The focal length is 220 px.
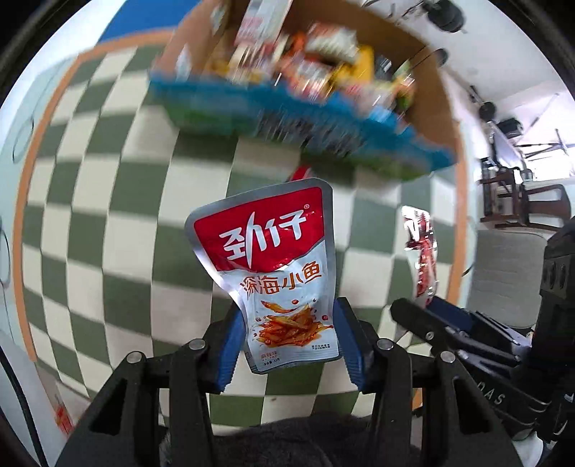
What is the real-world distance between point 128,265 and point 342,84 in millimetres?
368

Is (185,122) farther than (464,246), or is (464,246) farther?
(464,246)

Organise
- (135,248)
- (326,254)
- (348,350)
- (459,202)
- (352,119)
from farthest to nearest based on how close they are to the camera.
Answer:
(459,202)
(135,248)
(352,119)
(326,254)
(348,350)

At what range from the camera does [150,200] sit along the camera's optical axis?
23.6 cm

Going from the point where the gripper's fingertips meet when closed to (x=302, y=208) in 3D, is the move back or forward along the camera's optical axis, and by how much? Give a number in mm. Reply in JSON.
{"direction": "back", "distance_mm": 25}

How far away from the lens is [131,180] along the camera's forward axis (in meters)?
0.23

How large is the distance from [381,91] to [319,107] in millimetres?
166

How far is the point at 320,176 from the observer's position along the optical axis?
27.9 centimetres

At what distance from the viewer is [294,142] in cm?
24.5

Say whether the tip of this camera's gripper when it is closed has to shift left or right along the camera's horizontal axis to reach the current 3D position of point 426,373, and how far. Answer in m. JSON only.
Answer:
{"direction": "right", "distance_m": 0.051}

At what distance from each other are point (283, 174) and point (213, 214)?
0.621 feet

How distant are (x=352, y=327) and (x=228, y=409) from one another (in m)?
0.30

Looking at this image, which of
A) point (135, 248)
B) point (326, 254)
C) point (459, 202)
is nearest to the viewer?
point (326, 254)

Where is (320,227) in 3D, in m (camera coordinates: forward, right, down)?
(0.111, 0.017, -0.009)

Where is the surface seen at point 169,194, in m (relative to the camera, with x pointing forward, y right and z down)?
(0.241, -0.146, -0.063)

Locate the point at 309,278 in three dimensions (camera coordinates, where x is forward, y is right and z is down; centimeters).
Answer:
(11.9, 1.2, 1.8)

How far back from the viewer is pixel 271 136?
0.769 ft

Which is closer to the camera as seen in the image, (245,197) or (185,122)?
(245,197)

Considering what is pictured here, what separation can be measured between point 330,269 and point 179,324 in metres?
0.22

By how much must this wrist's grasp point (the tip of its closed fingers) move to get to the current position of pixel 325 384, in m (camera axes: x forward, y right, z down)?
(0.163, 0.060, 0.183)

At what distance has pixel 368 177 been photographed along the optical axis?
0.965 ft

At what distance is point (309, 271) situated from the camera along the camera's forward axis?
0.12 meters

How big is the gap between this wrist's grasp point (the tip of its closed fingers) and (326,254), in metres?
0.04

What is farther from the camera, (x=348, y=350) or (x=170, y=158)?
(x=170, y=158)

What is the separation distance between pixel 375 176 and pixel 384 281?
6.17 inches

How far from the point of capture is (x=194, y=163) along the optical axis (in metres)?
0.25

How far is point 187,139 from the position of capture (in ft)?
0.79
